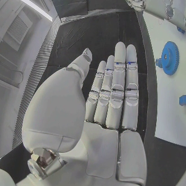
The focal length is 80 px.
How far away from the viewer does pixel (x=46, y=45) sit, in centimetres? 117.2
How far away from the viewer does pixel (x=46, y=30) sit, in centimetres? 136.9
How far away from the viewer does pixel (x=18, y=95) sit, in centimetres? 105.0
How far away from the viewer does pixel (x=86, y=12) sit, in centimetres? 90.2
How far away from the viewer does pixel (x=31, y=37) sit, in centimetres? 120.0
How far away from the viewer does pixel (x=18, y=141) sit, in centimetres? 84.2
